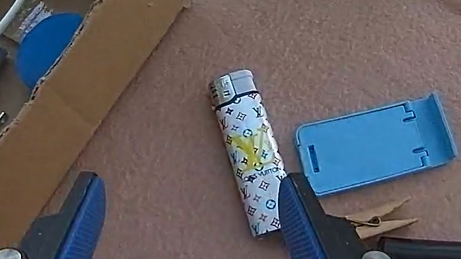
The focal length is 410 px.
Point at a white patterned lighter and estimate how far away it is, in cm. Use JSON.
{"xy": [241, 114], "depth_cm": 19.1}
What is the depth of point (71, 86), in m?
0.171
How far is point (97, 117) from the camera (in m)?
0.203
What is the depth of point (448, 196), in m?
0.161
